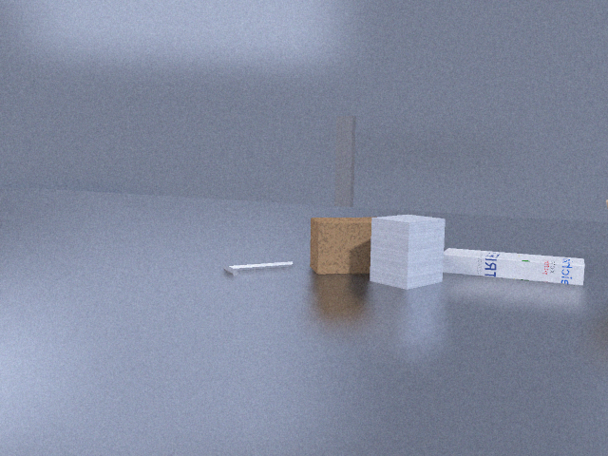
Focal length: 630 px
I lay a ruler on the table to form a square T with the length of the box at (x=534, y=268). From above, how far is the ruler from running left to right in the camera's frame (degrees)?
67
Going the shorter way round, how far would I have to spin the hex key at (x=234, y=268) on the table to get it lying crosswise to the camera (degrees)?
26
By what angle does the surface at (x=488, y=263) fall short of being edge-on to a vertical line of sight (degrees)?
1
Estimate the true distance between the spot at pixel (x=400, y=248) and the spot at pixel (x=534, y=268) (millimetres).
111
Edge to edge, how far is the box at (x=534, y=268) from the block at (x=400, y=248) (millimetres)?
27
